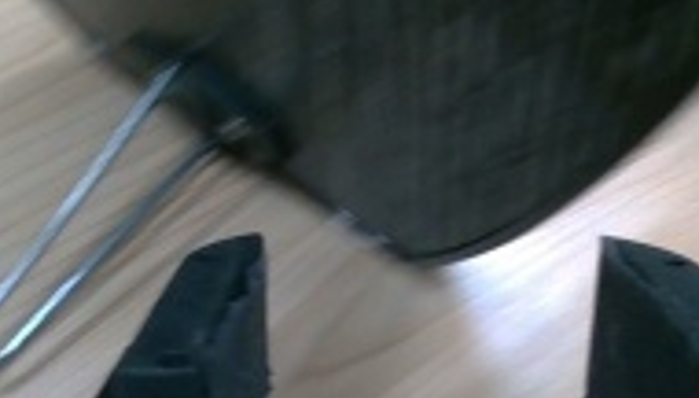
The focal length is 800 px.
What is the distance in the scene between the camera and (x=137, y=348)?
0.247 feet

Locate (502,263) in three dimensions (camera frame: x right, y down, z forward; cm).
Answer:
(3.2, 1.4, 16.6)

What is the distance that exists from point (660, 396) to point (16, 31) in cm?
20.2

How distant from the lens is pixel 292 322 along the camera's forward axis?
0.520 ft

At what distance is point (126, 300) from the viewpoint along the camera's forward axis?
16.4 centimetres

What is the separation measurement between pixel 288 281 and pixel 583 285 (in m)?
0.060

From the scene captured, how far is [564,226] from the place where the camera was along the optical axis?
0.565 feet

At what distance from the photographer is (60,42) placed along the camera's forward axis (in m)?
0.222

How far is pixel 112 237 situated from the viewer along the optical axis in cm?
17.5

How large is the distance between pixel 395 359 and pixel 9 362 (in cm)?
7.6

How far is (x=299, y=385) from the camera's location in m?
0.149

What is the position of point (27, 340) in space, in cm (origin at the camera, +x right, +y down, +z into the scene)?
(-6.4, 2.8, 15.8)

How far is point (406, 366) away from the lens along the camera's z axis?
151 mm

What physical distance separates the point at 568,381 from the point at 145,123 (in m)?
0.117

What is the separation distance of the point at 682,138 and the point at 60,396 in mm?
148

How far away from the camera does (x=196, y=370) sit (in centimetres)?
7.1

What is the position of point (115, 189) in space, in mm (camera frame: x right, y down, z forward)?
(-54, -2, 184)
